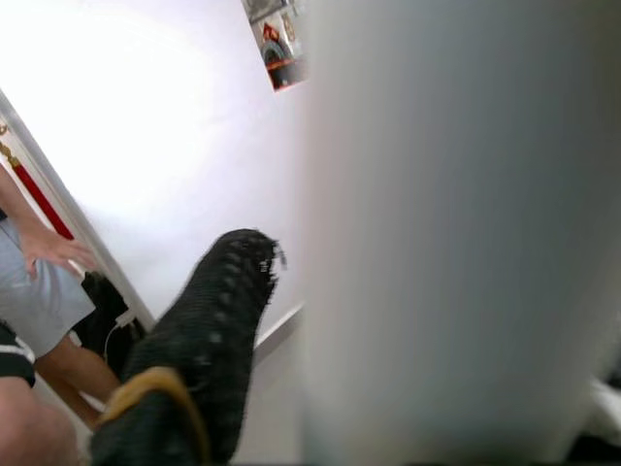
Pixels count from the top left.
Tell me how far into the scene the point at column 473, row 41 sits, measured from the camera. Give it in mm. About 68 millimetres
Report the depth value at the point at column 575, row 161. Give it in mm. About 68 millimetres
How far from the point at column 435, row 433 is the point at column 575, row 161? Give it in mm. About 73 millimetres
quick check: the point at column 442, row 440 or the point at column 473, row 58 closer to cam? The point at column 473, row 58
Is the point at column 411, row 68 less than 30 millimetres away from where the picture was taken? (yes/no) No
